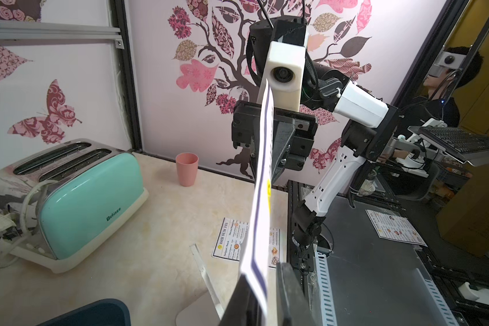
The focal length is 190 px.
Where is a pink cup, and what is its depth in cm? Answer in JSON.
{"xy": [186, 159], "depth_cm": 74.3}
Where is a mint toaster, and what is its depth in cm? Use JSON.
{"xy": [63, 198], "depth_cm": 39.6}
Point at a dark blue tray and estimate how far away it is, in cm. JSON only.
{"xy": [96, 325], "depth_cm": 36.7}
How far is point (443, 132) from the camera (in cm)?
63.4
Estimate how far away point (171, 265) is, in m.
0.51
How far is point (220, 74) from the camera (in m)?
0.73
